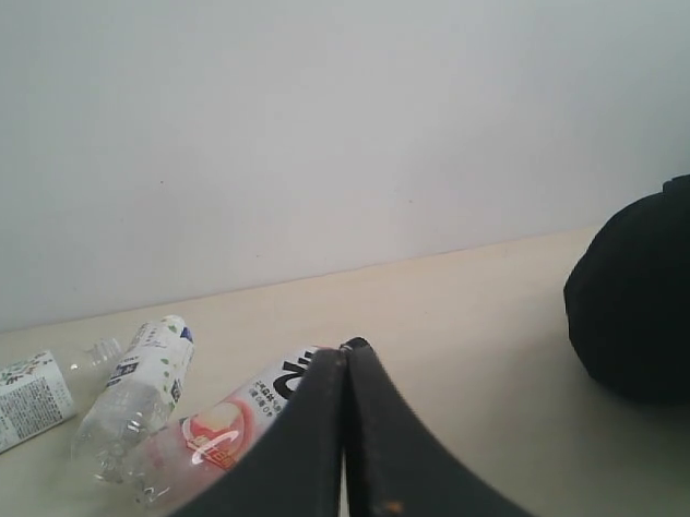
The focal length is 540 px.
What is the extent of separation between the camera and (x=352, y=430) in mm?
98

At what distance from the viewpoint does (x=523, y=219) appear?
691 millimetres

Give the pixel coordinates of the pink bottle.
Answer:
(218, 433)

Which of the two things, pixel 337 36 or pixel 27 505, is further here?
pixel 337 36

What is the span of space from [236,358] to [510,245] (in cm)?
35.4

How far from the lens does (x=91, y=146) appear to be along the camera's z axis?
0.596 m

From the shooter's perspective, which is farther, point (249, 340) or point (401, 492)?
point (249, 340)

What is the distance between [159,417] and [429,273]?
34.0 cm

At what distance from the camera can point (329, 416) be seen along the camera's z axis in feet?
0.290

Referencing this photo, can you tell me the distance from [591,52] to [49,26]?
1.896 ft

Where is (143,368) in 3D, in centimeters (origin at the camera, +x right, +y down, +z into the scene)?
(-16.6, 9.0, 45.0)

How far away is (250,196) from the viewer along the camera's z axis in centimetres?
63.8

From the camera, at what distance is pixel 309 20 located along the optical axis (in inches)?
21.87

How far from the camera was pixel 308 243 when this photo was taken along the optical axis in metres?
0.674

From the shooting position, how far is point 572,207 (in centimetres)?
69.1

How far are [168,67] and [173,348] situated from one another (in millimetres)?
295

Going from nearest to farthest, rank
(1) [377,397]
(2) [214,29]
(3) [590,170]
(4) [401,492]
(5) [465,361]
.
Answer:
(4) [401,492] < (1) [377,397] < (5) [465,361] < (2) [214,29] < (3) [590,170]

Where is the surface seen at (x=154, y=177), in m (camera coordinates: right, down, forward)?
(-0.219, -0.094, 0.617)
